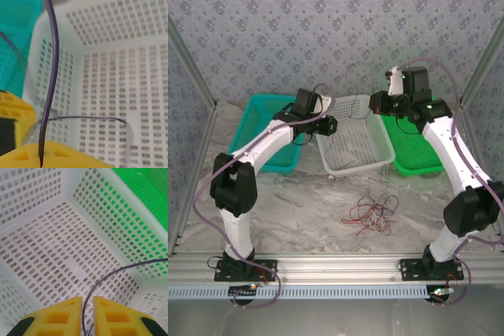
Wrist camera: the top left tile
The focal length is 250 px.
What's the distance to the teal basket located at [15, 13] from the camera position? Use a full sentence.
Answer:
The distance between the lens and the teal basket located at [15, 13] is 0.497 m.
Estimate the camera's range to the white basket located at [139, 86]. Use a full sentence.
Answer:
The range from the camera to the white basket located at [139, 86] is 0.402 m.
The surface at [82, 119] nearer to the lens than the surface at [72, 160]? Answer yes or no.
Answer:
No.
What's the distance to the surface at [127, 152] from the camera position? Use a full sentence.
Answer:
The picture puts the surface at [127, 152] at a depth of 0.380 m.
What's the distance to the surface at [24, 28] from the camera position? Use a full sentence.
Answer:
The camera depth at the surface at [24, 28] is 0.536 m.
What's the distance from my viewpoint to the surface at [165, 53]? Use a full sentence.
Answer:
The camera's distance to the surface at [165, 53] comes out to 0.402 m.
